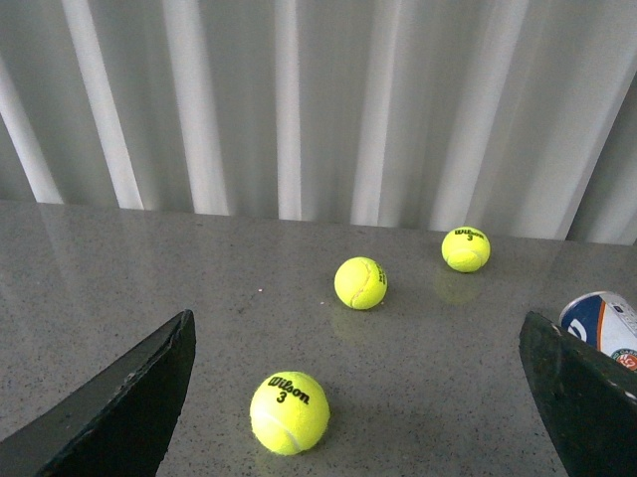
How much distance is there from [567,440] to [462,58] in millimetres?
596

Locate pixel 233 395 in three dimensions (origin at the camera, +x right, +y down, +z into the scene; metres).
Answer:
(-0.084, 0.150, 0.393)

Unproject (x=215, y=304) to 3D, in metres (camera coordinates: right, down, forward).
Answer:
(-0.131, 0.077, 0.508)

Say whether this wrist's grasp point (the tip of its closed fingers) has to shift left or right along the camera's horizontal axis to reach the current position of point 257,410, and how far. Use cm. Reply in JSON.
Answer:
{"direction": "left", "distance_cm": 5.9}

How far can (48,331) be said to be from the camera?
0.452 metres

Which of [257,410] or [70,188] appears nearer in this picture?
[257,410]

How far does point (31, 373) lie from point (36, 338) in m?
0.054

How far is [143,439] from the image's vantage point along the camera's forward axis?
0.249 feet

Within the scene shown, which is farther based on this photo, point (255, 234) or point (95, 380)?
point (255, 234)

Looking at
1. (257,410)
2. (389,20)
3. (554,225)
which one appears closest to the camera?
(257,410)

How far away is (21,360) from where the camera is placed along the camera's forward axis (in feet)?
1.364

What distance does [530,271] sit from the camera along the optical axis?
2.039 feet

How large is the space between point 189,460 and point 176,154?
511mm

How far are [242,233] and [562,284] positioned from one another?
508 millimetres

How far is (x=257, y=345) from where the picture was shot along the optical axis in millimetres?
453

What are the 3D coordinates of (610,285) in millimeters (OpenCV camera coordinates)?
(446, 63, 599)

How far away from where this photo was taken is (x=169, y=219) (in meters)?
0.699

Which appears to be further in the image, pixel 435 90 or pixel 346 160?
pixel 346 160

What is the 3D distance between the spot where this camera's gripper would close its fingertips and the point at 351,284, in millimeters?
387

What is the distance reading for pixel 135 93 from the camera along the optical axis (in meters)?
0.621

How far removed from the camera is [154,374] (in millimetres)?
78

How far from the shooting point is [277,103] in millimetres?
610

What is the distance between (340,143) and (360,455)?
464 mm

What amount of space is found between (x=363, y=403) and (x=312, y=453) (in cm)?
7.3

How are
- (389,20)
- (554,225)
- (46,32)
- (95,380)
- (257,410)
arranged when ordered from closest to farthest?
1. (95,380)
2. (257,410)
3. (389,20)
4. (46,32)
5. (554,225)

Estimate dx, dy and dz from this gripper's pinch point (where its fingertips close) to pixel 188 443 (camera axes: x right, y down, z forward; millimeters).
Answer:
(-123, 154, 245)

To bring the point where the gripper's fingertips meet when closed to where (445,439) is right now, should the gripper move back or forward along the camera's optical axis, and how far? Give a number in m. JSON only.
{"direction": "forward", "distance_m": 0.262}
